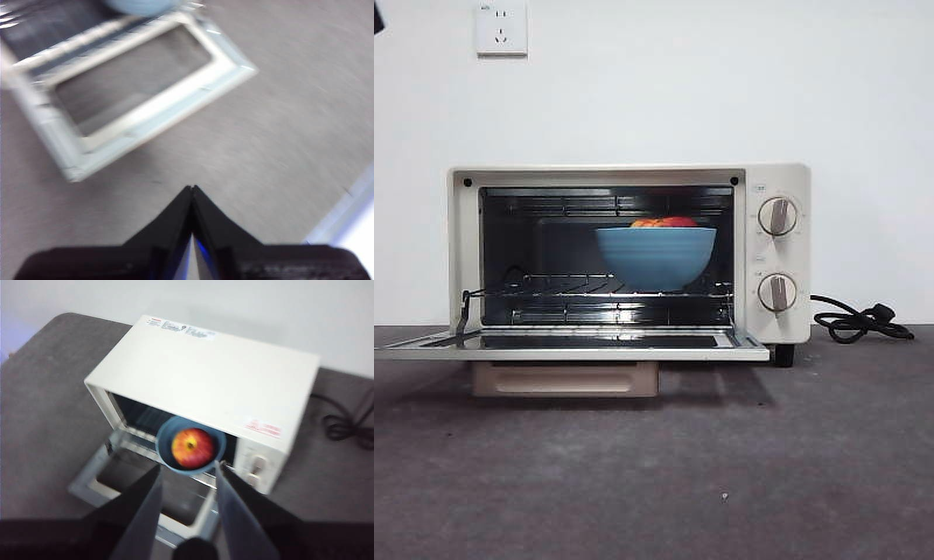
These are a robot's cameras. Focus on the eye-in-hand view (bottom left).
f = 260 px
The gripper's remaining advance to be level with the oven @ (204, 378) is 32.0 cm.
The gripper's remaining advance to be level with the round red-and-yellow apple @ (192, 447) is 27.9 cm.
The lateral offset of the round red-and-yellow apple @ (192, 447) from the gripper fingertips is 0.2 cm to the right.
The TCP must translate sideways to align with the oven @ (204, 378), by 2.2 cm to the right.
